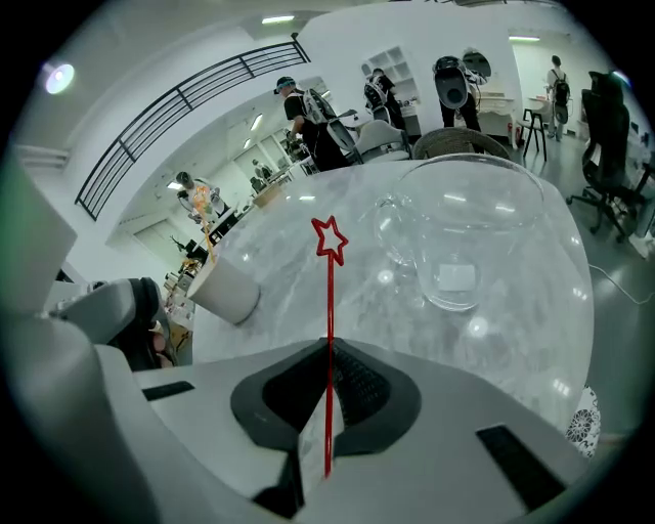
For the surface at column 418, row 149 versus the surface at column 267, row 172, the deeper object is the surface at column 267, row 172.
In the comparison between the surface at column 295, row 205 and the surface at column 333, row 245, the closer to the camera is the surface at column 333, row 245.
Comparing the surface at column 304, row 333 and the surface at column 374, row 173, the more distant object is the surface at column 374, row 173.
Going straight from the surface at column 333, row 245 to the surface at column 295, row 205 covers 0.31 m.
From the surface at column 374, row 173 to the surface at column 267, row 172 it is 5.45 m.
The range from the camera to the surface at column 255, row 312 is 0.23 m.
